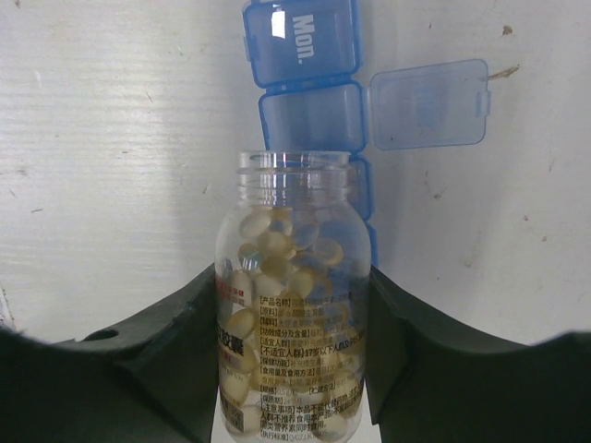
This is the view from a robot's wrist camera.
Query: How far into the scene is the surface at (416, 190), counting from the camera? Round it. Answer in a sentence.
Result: From the lens, the surface at (416, 190) is about 0.17 metres away.
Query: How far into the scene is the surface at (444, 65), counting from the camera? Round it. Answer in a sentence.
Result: From the lens, the surface at (444, 65) is about 0.12 metres away.
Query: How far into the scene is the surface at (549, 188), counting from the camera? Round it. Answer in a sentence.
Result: From the lens, the surface at (549, 188) is about 0.17 metres away.
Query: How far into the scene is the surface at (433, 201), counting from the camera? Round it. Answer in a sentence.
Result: From the lens, the surface at (433, 201) is about 0.17 metres away.
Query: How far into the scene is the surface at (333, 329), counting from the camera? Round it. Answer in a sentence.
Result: From the lens, the surface at (333, 329) is about 0.10 metres away.
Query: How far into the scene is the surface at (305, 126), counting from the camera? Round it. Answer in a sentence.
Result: From the lens, the surface at (305, 126) is about 0.13 metres away.
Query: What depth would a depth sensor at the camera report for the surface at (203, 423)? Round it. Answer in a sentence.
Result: The surface at (203, 423) sits 0.10 metres from the camera.
